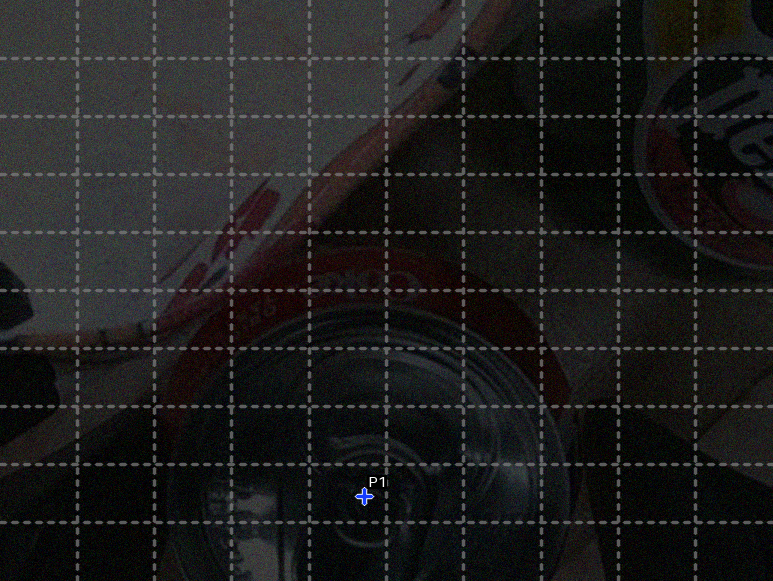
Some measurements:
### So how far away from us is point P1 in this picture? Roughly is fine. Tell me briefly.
Close to 5 inches.

